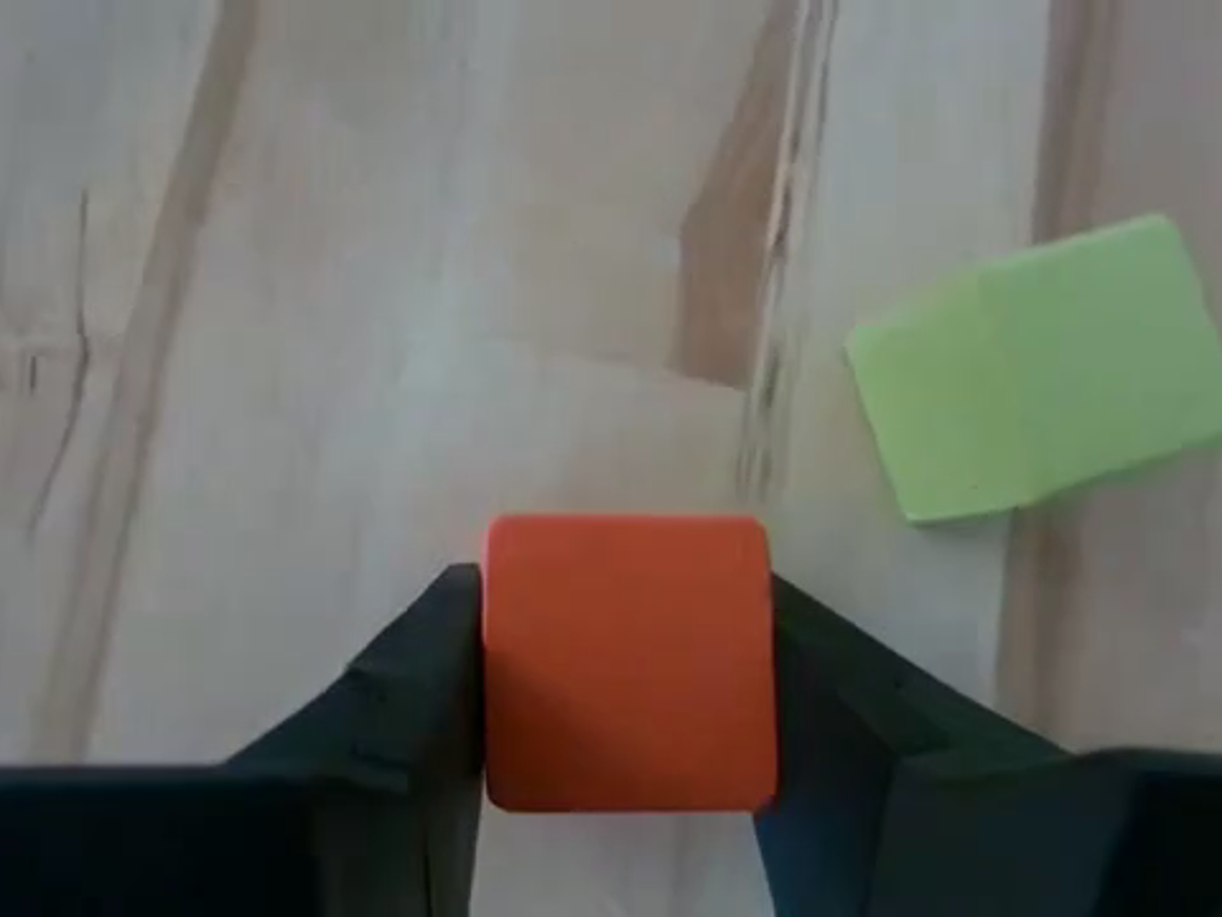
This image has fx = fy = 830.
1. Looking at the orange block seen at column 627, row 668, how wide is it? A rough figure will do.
~3 cm.
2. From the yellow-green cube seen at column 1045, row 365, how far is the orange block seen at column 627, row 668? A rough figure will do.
~6 cm.
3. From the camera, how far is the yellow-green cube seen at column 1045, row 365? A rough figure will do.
~10 cm.
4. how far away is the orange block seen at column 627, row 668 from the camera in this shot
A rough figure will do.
~8 cm.
